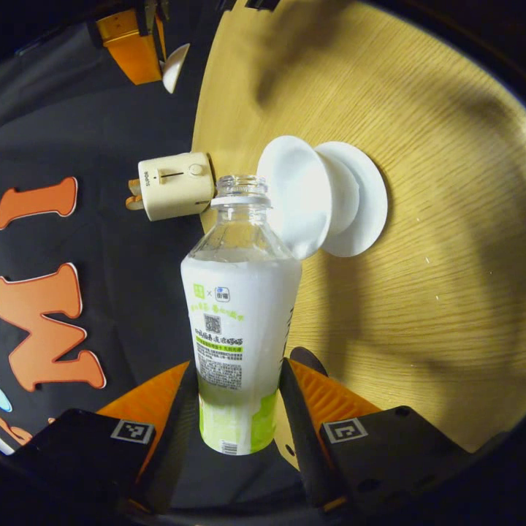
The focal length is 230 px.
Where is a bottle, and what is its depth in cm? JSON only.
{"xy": [240, 267], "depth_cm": 8.9}
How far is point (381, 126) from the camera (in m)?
0.092
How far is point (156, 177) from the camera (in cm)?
39.6
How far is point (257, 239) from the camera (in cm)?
10.1
